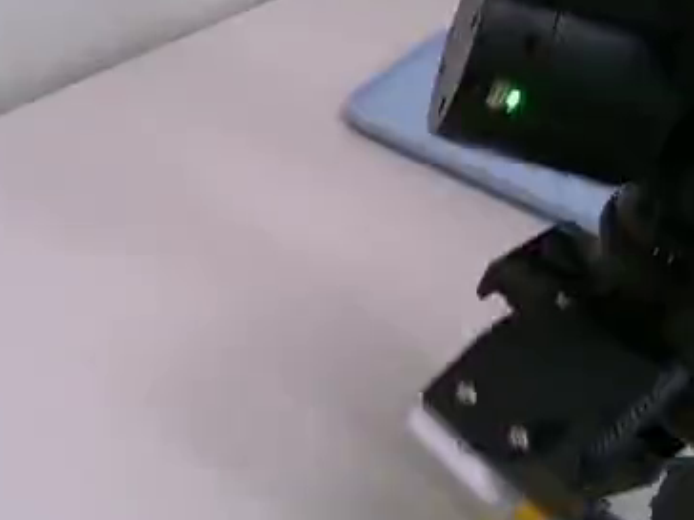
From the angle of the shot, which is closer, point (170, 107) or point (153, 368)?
point (153, 368)

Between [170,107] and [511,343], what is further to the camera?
[170,107]

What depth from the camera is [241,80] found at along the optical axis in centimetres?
59.7

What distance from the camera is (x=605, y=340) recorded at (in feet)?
0.824

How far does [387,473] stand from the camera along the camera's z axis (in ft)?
1.121

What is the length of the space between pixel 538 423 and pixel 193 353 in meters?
0.194

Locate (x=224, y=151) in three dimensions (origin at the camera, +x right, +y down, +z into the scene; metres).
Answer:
(-0.086, -0.076, 0.512)

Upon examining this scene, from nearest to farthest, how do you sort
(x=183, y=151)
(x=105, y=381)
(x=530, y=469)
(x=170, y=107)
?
(x=530, y=469)
(x=105, y=381)
(x=183, y=151)
(x=170, y=107)

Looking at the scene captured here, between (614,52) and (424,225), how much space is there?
312 mm

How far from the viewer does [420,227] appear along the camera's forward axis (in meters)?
0.499

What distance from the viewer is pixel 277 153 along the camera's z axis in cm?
52.6

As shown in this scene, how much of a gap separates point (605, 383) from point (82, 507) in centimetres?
20.2

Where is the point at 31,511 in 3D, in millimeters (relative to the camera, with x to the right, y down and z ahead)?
(-123, 98, 285)

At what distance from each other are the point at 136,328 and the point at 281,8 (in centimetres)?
46.8

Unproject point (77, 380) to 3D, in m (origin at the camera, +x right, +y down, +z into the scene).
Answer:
(-0.125, 0.055, 0.338)

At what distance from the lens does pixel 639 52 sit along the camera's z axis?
0.190 metres

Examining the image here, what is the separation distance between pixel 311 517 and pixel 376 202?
244 millimetres

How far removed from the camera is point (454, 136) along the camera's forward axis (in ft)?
0.683

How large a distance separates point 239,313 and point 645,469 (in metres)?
0.215

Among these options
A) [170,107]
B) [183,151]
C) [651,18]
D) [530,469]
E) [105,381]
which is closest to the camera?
[651,18]

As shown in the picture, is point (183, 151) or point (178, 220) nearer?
point (178, 220)

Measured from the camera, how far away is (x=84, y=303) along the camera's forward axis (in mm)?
375

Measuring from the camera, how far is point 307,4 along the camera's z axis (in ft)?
2.487
